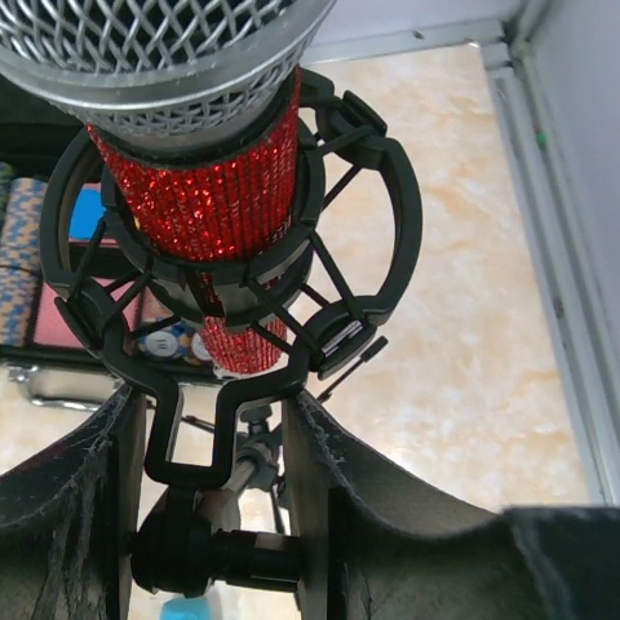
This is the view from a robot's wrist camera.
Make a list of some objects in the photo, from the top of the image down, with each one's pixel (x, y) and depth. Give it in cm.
1. light blue object: [89, 209], 52.1 cm
2. poker chip stack: [172, 342], 47.9 cm

